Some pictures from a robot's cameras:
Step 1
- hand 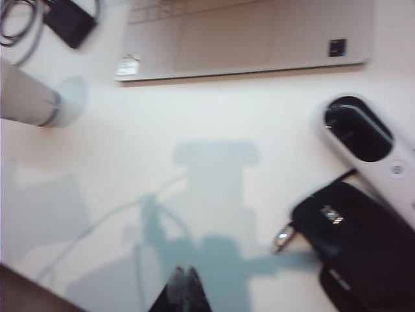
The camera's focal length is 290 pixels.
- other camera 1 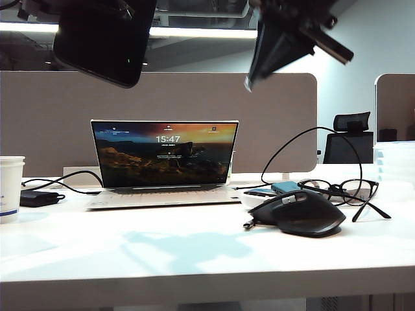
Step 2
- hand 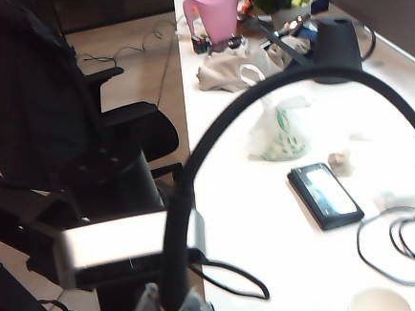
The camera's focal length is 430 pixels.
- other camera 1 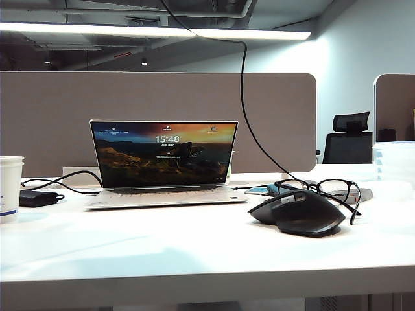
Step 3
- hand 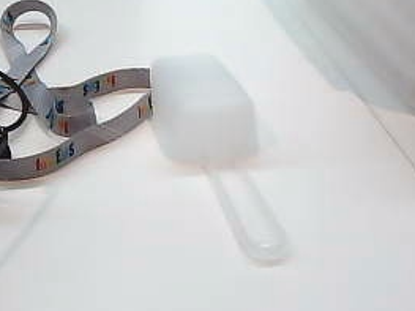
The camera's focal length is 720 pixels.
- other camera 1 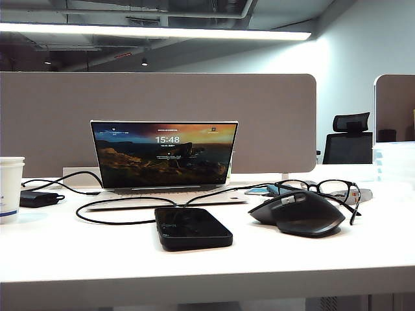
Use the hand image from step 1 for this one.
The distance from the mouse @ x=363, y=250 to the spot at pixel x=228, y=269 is 12.3 cm.
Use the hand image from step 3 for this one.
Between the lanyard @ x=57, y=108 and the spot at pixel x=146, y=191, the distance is 8.4 cm.
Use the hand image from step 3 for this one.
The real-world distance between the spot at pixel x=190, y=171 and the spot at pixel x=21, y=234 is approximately 10.1 cm.
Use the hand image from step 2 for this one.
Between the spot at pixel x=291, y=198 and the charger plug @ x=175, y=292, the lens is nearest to the charger plug @ x=175, y=292.
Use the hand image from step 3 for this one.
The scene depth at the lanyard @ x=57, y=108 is 41.8 cm.
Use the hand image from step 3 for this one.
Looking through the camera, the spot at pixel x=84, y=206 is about 36.4 cm away.
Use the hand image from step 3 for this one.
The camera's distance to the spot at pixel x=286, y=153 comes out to 41.8 cm.
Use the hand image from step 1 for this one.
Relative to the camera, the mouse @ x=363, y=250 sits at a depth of 20.4 cm.
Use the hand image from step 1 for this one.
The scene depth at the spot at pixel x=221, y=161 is 30.6 cm.
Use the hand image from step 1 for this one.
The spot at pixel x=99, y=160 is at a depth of 37.3 cm.
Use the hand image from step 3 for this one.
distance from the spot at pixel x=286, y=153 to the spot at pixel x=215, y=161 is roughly 4.3 cm
